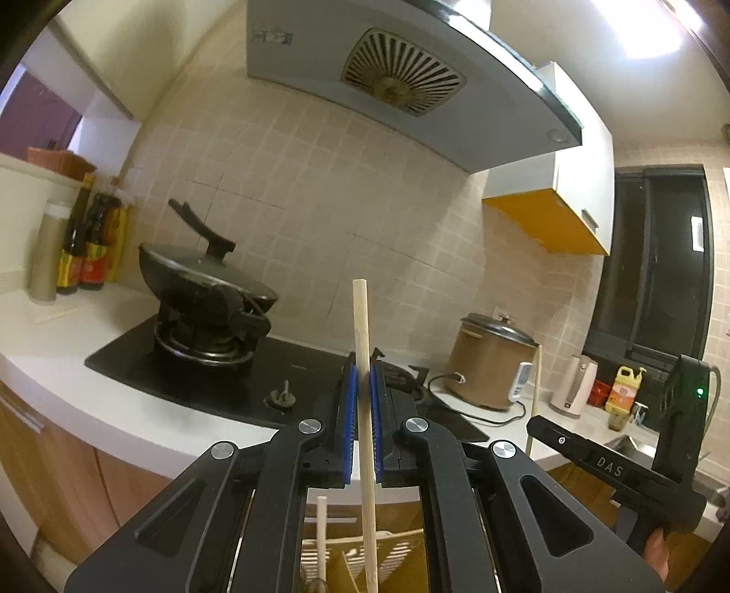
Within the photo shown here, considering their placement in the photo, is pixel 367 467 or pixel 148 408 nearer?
pixel 367 467

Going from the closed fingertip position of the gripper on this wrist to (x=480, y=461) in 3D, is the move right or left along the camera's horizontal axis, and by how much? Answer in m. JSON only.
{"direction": "right", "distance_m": 0.034}

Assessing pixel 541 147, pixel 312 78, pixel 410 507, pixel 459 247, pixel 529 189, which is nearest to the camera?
pixel 410 507

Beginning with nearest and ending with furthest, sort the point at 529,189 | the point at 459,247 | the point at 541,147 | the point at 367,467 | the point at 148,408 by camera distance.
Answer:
1. the point at 367,467
2. the point at 148,408
3. the point at 541,147
4. the point at 529,189
5. the point at 459,247

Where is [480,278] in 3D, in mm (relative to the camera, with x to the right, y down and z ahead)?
(459, -95, 1045)

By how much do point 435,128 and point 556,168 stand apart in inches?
16.54

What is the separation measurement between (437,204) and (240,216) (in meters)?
0.660

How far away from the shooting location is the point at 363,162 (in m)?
0.823

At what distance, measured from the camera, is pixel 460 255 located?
3.261 feet

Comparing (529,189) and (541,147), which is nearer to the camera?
(541,147)

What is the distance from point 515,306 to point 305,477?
1282 mm

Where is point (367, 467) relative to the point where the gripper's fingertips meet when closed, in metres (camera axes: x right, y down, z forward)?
(0.002, 0.043, -0.015)

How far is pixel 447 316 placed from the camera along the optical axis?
101.9 centimetres

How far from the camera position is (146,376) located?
0.300 metres

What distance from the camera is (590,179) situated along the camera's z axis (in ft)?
2.438

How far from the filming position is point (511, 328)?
720 millimetres

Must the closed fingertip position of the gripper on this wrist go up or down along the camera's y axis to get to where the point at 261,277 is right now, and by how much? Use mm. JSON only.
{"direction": "up", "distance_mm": 110}

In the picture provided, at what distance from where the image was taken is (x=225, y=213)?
718mm

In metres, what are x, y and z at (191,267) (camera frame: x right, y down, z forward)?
(-0.263, -0.053, 0.367)

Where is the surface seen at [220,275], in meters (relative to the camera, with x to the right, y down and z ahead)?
(-0.225, -0.042, 0.396)

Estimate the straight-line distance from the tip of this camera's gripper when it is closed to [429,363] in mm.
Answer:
920

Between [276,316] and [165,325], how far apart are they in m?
0.381

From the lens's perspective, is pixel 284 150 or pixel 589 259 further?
pixel 589 259

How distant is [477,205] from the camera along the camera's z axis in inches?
38.88

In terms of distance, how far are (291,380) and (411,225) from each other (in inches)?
25.43

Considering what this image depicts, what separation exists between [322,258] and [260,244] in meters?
0.191

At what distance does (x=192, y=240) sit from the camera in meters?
0.698
